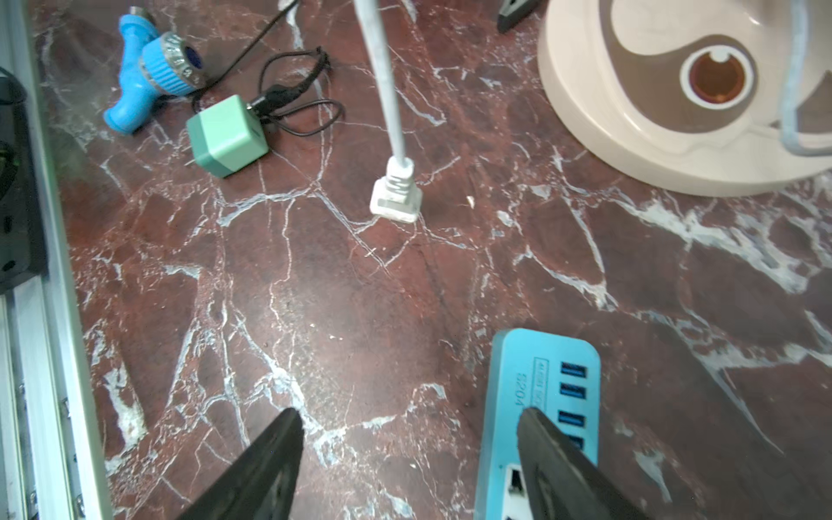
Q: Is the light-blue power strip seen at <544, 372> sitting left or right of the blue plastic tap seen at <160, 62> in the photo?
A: Right.
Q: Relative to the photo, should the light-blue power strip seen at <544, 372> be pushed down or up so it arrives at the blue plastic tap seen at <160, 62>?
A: Up.
